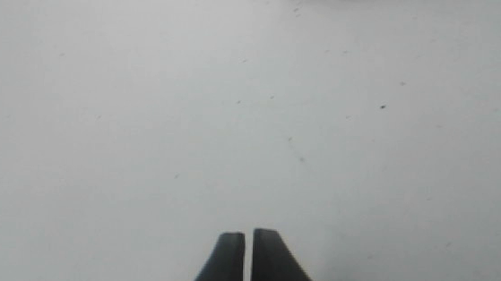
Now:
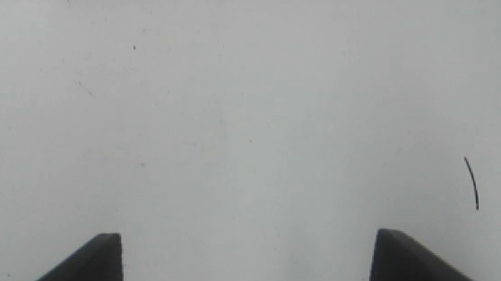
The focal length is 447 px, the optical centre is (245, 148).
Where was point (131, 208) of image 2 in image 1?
out of view
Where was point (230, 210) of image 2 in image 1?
out of view
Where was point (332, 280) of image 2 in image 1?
out of view
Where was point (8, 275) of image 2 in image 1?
out of view
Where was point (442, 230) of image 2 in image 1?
out of view
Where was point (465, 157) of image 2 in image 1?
out of view
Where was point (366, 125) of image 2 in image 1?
out of view
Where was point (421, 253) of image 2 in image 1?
on the gripper
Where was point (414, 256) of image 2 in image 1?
on the gripper
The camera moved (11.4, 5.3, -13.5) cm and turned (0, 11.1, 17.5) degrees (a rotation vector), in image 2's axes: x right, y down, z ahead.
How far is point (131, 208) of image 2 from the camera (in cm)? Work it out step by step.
In image 1: out of view, so can't triangulate
Estimated depth ≈ 34.4 cm
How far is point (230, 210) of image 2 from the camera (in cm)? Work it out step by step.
In image 1: out of view, so can't triangulate
Estimated depth ≈ 34.4 cm
